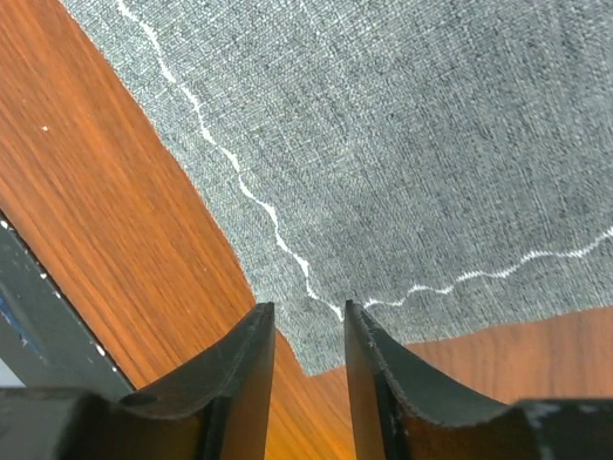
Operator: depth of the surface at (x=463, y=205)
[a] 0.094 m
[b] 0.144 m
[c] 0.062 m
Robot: [b]
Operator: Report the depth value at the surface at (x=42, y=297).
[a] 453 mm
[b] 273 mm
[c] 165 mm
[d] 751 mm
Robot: [b]
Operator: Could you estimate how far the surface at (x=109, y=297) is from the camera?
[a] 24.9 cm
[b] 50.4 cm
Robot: [a]
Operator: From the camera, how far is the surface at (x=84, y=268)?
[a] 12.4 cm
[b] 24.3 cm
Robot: [b]
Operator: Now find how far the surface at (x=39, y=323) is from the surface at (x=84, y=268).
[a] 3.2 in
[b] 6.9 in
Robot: [a]
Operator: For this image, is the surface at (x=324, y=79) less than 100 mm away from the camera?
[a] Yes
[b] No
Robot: [b]
